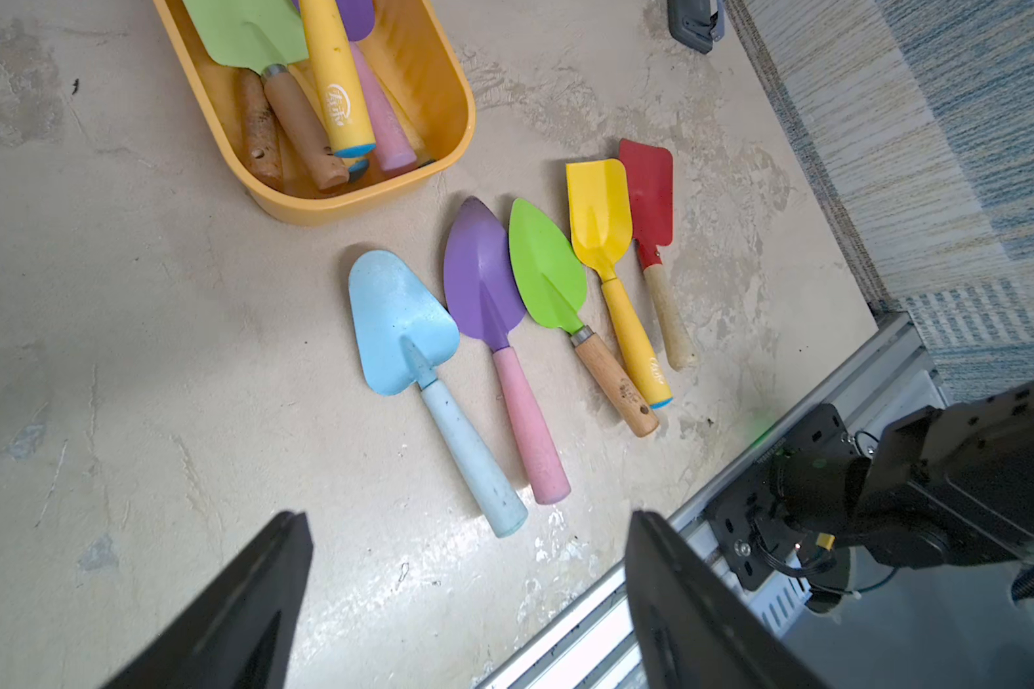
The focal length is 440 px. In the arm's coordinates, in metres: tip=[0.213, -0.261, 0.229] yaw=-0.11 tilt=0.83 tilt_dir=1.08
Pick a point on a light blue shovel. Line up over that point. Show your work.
Light blue shovel: pixel (399, 325)
Going straight down, the gripper lands at: (350, 461)
Error right in the picture ~ 0.026 m
Error up in the picture ~ 0.082 m
Picture right, in the arm's axes = (cos(yaw), sin(yaw)) = (cos(-0.11), sin(-0.11)) = (0.994, -0.110)
Picture up, in the arm's axes = (-sin(yaw), cos(yaw)) = (0.110, 0.994)
Move = error right * picture right + error up * picture up = 0.026 * (0.994, -0.110) + 0.082 * (0.110, 0.994) = (0.035, 0.079) m
New position = tip + move = (0.213, -0.261) + (0.035, 0.079) = (0.248, -0.182) m
Distance to move = sqrt(0.035**2 + 0.079**2) = 0.086 m
Lined up before moving (within 0.02 m)? 0.086 >= 0.02, so no
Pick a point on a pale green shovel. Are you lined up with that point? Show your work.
Pale green shovel: pixel (239, 4)
Going straight down, the gripper lands at: (350, 461)
Error right in the picture ~ -0.093 m
Error up in the picture ~ 0.267 m
Picture right, in the arm's axes = (cos(yaw), sin(yaw)) = (cos(-0.11), sin(-0.11)) = (0.994, -0.110)
Picture up, in the arm's axes = (-sin(yaw), cos(yaw)) = (0.110, 0.994)
Move = error right * picture right + error up * picture up = -0.093 * (0.994, -0.110) + 0.267 * (0.110, 0.994) = (-0.063, 0.276) m
New position = tip + move = (0.213, -0.261) + (-0.063, 0.276) = (0.150, 0.015) m
Distance to move = sqrt((-0.063)**2 + 0.276**2) = 0.283 m
Lined up (within 0.02 m)? 0.283 >= 0.02, so no
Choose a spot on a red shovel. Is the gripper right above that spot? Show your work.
Red shovel: pixel (650, 187)
Going straight down, the gripper lands at: (350, 461)
Error right in the picture ~ 0.258 m
Error up in the picture ~ 0.220 m
Picture right, in the arm's axes = (cos(yaw), sin(yaw)) = (cos(-0.11), sin(-0.11)) = (0.994, -0.110)
Picture up, in the arm's axes = (-sin(yaw), cos(yaw)) = (0.110, 0.994)
Move = error right * picture right + error up * picture up = 0.258 * (0.994, -0.110) + 0.220 * (0.110, 0.994) = (0.281, 0.190) m
New position = tip + move = (0.213, -0.261) + (0.281, 0.190) = (0.494, -0.071) m
Distance to move = sqrt(0.281**2 + 0.190**2) = 0.339 m
Lined up (within 0.02 m)? 0.339 >= 0.02, so no
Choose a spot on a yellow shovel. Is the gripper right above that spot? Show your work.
Yellow shovel: pixel (596, 210)
Going straight down, the gripper lands at: (350, 461)
Error right in the picture ~ 0.192 m
Error up in the picture ~ 0.185 m
Picture right, in the arm's axes = (cos(yaw), sin(yaw)) = (cos(-0.11), sin(-0.11)) = (0.994, -0.110)
Picture up, in the arm's axes = (-sin(yaw), cos(yaw)) = (0.110, 0.994)
Move = error right * picture right + error up * picture up = 0.192 * (0.994, -0.110) + 0.185 * (0.110, 0.994) = (0.211, 0.163) m
New position = tip + move = (0.213, -0.261) + (0.211, 0.163) = (0.424, -0.098) m
Distance to move = sqrt(0.211**2 + 0.163**2) = 0.267 m
Lined up (within 0.02 m)? 0.267 >= 0.02, so no
